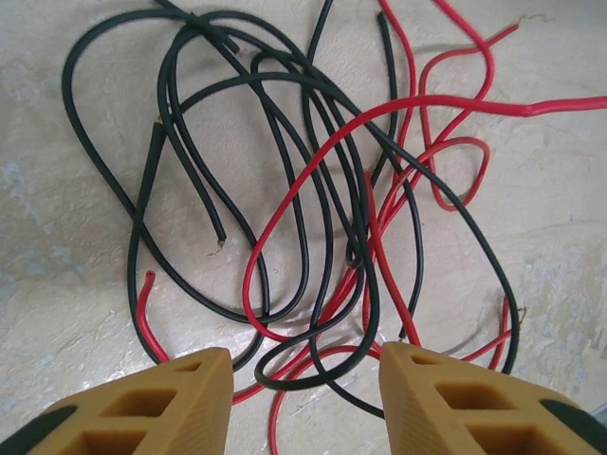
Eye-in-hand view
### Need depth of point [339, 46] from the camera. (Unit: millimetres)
173 mm

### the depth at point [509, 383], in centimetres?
6.9 cm

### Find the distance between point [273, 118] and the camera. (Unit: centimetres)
16.1 cm

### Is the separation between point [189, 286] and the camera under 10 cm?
no

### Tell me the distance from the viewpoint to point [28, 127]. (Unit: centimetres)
12.9 cm

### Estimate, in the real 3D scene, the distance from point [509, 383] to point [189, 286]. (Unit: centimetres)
12.0 cm

